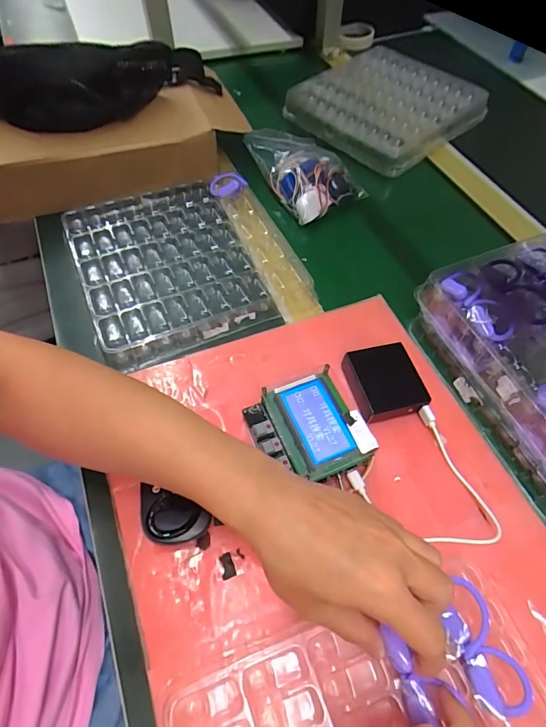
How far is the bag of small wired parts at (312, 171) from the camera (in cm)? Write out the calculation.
Edge pixels: (256, 129), (323, 216)
Real size ≈ 16.4 cm
Size in the image = sqrt((323 - 256)^2 + (216 - 129)^2) = 110 px
Focal length ≈ 420 px
Depth = focal length * real size / size in the image = 420 * 16.4 / 110 = 62.6 cm
